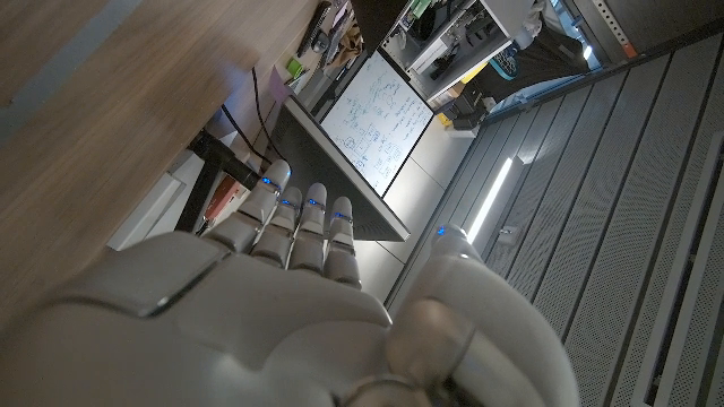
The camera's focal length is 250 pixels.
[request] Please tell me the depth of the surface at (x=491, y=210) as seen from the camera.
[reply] 189 centimeters.
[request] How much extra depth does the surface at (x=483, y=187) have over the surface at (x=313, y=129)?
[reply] 177 centimeters.
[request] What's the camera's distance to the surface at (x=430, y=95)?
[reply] 239 centimeters.
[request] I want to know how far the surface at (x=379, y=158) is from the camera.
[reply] 224 centimeters.
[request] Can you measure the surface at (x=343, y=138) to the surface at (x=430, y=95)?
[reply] 97 centimeters.
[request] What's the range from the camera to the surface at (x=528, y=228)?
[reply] 163 centimeters.
